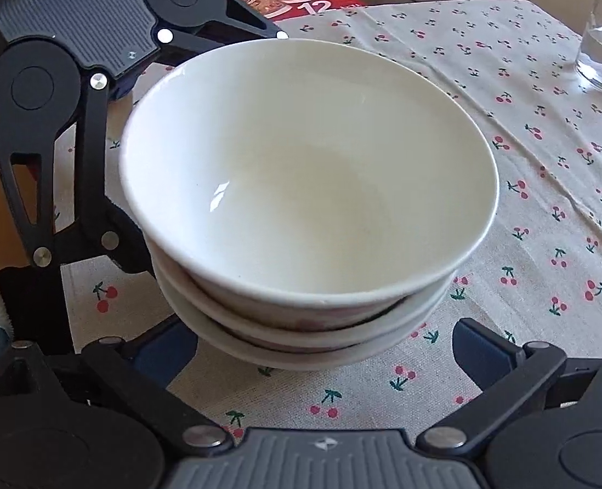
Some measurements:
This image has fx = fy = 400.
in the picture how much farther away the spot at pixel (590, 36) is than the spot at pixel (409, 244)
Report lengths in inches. by 6.5 in
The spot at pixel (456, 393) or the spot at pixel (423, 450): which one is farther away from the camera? The spot at pixel (456, 393), I'd say.
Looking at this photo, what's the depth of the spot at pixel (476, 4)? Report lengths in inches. Around 15.8 in.
